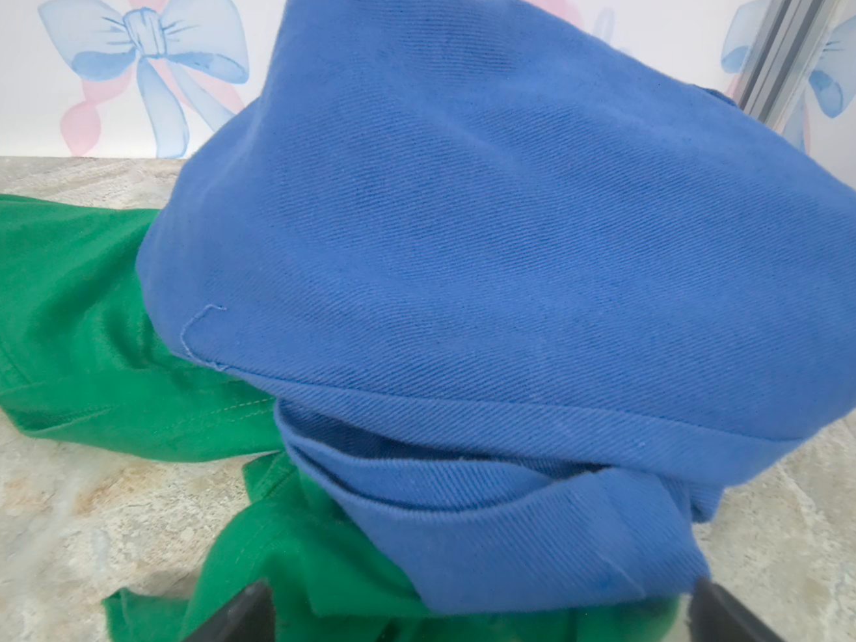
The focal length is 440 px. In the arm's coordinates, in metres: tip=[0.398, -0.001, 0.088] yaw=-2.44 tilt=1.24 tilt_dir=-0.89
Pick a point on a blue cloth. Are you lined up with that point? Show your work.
Blue cloth: at (552, 297)
Going straight down, the gripper lands at: (478, 619)
Gap right in the picture ≈ 0.022 m
Gap up in the picture ≈ 0.082 m
Picture right, in the arm's axes = (cos(yaw), sin(yaw)) = (cos(-2.44), sin(-2.44)) = (-0.764, -0.645)
Picture up, in the arm's axes = (-sin(yaw), cos(yaw)) = (0.645, -0.764)
Move = gap right × picture right + gap up × picture up = 0.022 × (-0.764, -0.645) + 0.082 × (0.645, -0.764) = (0.036, -0.077) m
New position = tip + move = (0.398, -0.001) + (0.036, -0.077) = (0.434, -0.078) m
Length of the move = √(0.036² + (-0.077)²) = 0.085 m
Lined up (within 0.02 m)? 0.085 ≥ 0.02, so no
